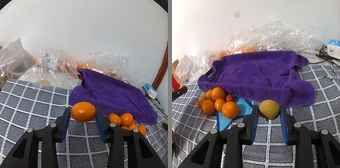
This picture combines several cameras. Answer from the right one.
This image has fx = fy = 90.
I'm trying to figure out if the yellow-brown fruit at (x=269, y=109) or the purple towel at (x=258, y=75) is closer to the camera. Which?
That would be the yellow-brown fruit.
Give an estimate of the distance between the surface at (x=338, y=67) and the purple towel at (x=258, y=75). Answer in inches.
roughly 11.1in
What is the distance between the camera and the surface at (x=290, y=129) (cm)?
The surface at (x=290, y=129) sits about 6.7cm away.
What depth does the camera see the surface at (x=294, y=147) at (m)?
Around 0.109m.
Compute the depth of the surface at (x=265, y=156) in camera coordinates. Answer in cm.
Estimated at 11.0cm.
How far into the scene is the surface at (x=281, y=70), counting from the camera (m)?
Around 0.269m.
